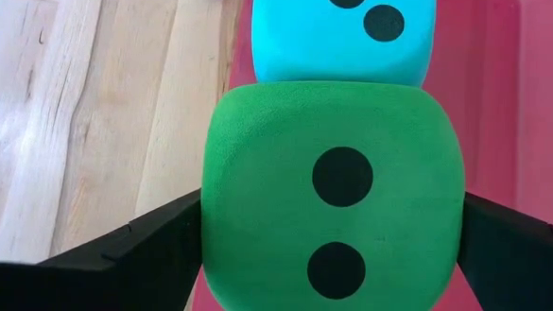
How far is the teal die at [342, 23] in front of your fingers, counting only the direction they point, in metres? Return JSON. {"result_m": 0.041}
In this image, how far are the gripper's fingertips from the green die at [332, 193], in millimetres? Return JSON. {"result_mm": 25}
